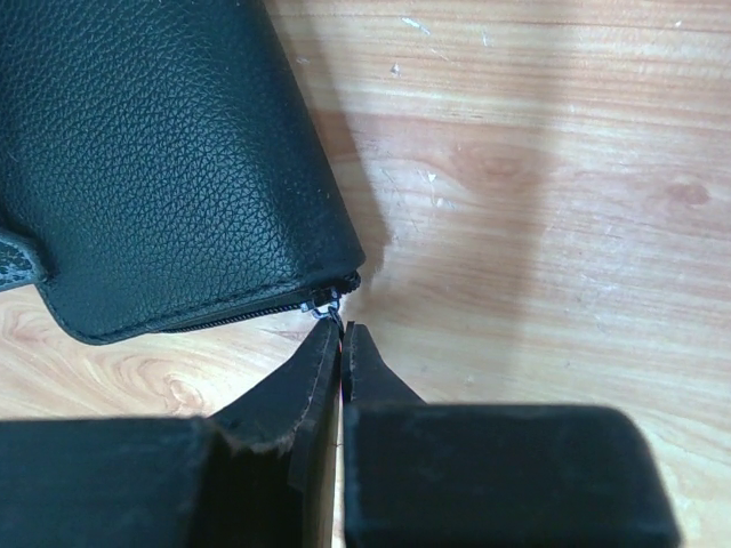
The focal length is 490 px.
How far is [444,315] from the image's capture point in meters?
0.147

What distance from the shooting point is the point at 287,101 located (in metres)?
0.133

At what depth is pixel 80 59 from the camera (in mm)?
138

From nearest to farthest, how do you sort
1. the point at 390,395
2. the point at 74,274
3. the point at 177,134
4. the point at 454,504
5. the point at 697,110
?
the point at 454,504, the point at 390,395, the point at 697,110, the point at 177,134, the point at 74,274

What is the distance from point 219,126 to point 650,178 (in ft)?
0.367

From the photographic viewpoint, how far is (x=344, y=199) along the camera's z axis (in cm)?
14.7

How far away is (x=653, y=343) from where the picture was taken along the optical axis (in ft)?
0.432

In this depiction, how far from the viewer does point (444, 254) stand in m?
0.142

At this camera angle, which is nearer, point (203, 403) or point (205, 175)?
point (205, 175)

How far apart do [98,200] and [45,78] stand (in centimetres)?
3.8

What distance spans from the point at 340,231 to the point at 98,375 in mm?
130

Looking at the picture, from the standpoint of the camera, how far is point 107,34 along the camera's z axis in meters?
0.134

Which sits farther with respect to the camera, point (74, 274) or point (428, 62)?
point (74, 274)

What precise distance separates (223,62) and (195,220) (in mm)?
44

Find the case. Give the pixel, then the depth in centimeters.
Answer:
(136, 160), 14.0 centimeters

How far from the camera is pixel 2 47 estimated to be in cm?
14.2

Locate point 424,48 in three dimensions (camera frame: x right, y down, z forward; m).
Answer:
(0.016, -0.060, 0.129)

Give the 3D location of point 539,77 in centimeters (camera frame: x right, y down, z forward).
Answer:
(4.4, -5.0, 12.3)
